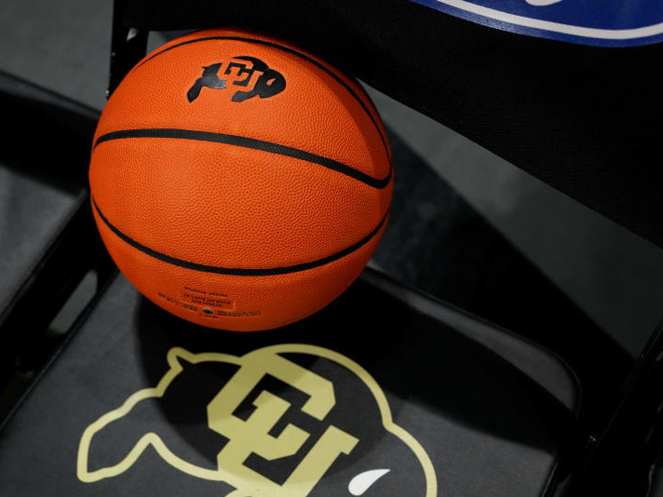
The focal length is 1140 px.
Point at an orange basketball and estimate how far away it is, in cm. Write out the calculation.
Pixel: (240, 180)
Edges: (115, 93), (363, 263)
Span in the image = √((363 - 115)² + (263 - 93)²) = 301 px
Physical span ≈ 23.8 cm
Depth = focal length · physical span / span in the image = 1140 · 23.8 / 301 = 90.1 cm
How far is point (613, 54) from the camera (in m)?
0.821
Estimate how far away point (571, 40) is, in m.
0.831
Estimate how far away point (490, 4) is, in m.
0.853
